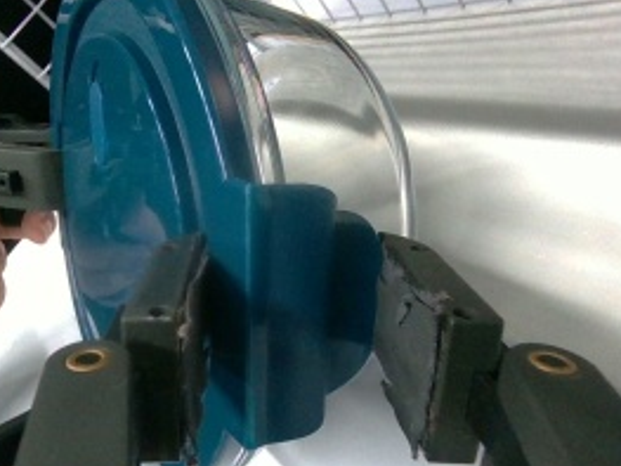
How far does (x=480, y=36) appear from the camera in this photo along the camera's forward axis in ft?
0.864

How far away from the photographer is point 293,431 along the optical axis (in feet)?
0.307

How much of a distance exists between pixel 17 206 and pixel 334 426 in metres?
0.153

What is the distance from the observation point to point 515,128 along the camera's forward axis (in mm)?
219

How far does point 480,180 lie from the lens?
8.38 inches

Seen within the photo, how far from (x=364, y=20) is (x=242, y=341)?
298 millimetres

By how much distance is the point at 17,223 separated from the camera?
24.8 centimetres

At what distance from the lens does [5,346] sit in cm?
39.6

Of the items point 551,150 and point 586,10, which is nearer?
point 551,150

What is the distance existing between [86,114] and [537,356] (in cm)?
15.5

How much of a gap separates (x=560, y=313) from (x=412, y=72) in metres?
0.156

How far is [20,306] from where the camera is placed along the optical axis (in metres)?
0.426

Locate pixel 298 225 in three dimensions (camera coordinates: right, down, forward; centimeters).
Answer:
(-0.2, -0.1, 8.6)

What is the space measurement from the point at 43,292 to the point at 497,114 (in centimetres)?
37.0

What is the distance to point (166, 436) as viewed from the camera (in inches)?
2.69

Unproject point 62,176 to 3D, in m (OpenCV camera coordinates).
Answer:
(-0.100, -0.023, 0.196)

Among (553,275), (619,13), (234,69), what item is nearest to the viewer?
(234,69)

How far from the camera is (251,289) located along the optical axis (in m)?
0.084

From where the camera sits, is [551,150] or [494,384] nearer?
[494,384]

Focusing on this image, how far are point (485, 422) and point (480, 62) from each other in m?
0.214

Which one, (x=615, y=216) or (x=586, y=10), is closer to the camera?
(x=615, y=216)

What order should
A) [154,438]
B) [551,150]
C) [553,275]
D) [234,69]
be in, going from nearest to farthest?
1. [154,438]
2. [234,69]
3. [553,275]
4. [551,150]

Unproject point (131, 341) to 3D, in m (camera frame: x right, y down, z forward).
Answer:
(-0.024, 0.015, 0.066)
